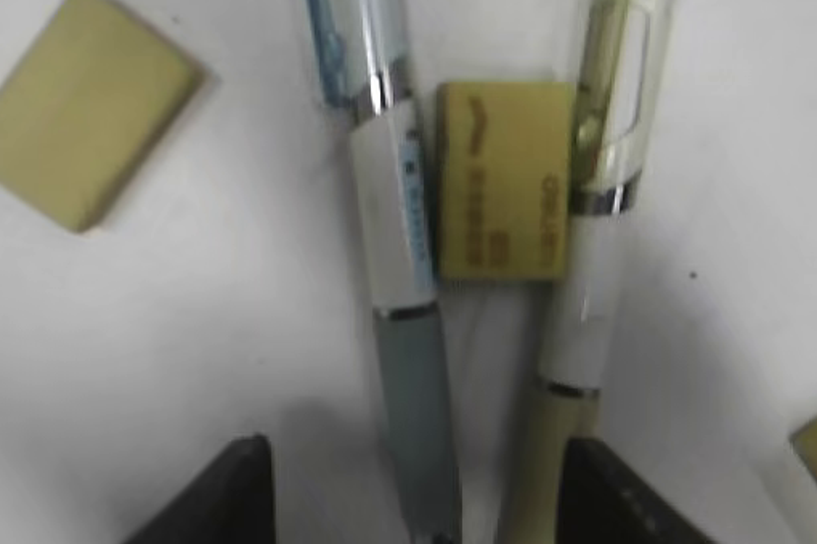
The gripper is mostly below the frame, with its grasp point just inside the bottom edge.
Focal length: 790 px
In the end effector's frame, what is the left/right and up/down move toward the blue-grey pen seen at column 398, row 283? Approximately 0.003 m to the left and 0.027 m up.
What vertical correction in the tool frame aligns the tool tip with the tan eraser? Target offset 0.044 m up.
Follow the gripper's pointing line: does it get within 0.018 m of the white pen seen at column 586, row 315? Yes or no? No
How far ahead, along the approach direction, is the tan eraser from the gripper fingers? The tan eraser: 0.034 m.
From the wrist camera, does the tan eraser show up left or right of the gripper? Right, judging by the image.
